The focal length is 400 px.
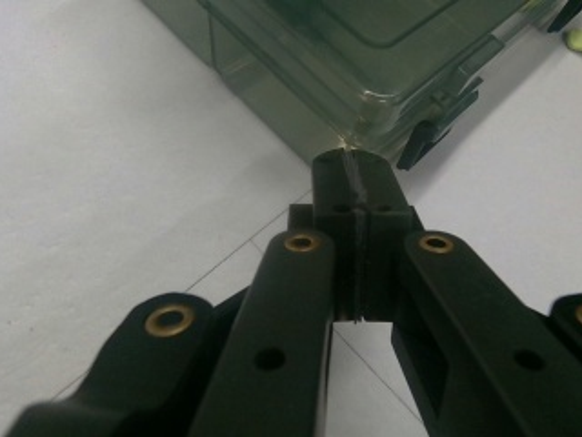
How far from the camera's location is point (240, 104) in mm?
145

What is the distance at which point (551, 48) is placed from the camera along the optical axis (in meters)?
0.179

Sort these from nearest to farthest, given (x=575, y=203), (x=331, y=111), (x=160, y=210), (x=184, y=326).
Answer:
(x=184, y=326)
(x=331, y=111)
(x=160, y=210)
(x=575, y=203)

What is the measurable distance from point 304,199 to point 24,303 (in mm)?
85

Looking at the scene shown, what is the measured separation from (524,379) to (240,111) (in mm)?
122

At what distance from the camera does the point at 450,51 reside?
0.105 m

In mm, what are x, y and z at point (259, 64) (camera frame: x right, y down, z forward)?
(-9, -45, 117)

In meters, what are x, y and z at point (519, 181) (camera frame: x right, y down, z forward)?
(0.089, -0.015, 0.147)

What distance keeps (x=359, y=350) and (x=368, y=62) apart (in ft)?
0.264

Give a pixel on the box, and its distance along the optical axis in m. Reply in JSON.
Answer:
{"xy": [362, 62], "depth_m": 0.098}

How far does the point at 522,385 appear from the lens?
0.047m

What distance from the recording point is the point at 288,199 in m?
0.133

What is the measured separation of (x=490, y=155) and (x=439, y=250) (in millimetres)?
93

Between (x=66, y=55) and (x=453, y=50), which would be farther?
(x=66, y=55)

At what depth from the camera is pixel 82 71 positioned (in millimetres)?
142

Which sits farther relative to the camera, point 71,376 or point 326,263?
point 71,376

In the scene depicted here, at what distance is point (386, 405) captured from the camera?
11.1 centimetres

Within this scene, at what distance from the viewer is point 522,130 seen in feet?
0.516
